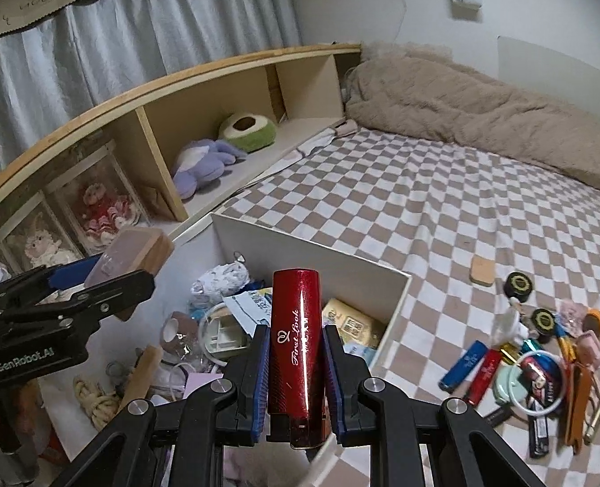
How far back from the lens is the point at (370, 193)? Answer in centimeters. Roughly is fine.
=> Roughly 56 cm
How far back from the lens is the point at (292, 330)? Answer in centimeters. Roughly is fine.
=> Roughly 11 cm
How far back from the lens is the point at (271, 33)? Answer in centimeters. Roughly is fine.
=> Roughly 88 cm
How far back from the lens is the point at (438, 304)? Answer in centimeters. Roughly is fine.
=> Roughly 34 cm
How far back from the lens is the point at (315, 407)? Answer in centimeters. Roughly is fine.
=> Roughly 9 cm
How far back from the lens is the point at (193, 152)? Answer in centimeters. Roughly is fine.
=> Roughly 61 cm
